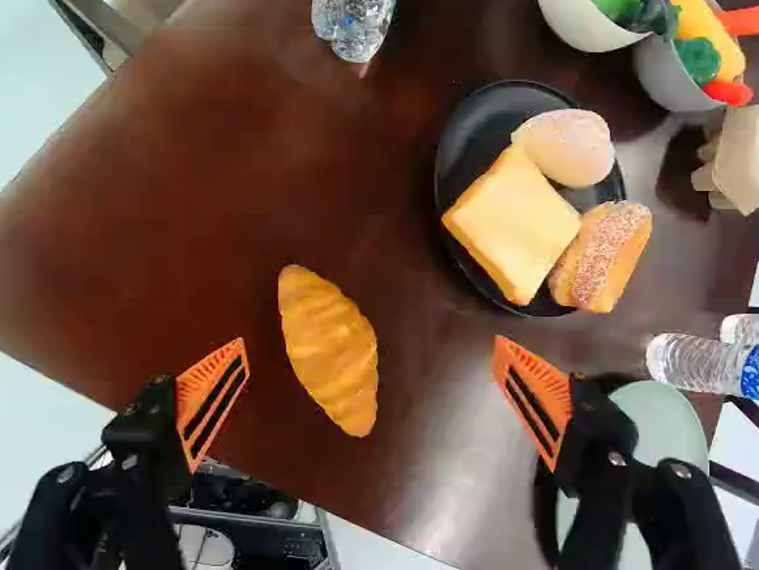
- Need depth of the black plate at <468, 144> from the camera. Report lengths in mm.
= 315
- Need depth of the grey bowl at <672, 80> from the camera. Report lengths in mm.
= 365
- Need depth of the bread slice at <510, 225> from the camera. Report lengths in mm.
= 284
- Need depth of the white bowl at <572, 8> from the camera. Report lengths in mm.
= 326
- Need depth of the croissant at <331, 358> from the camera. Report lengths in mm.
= 223
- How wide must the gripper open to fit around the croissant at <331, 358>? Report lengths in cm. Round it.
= 7
